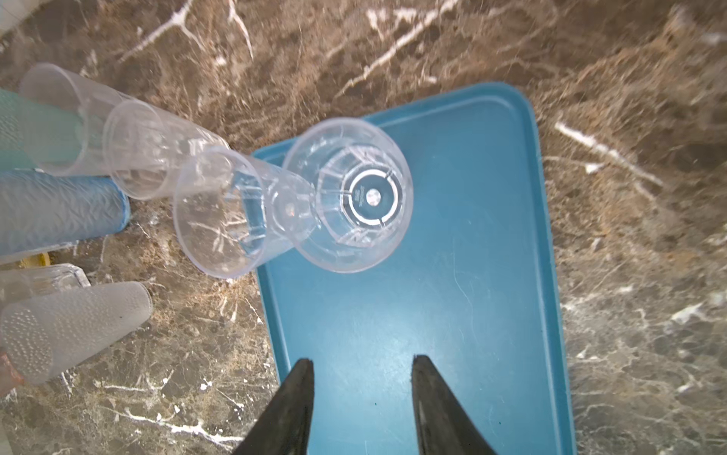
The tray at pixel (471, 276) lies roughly 16 cm from the fingertips.
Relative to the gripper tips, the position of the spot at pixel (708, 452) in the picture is lower.
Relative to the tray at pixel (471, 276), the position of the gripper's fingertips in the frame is lower.
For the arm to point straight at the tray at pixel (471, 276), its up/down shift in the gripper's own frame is 5 cm down.
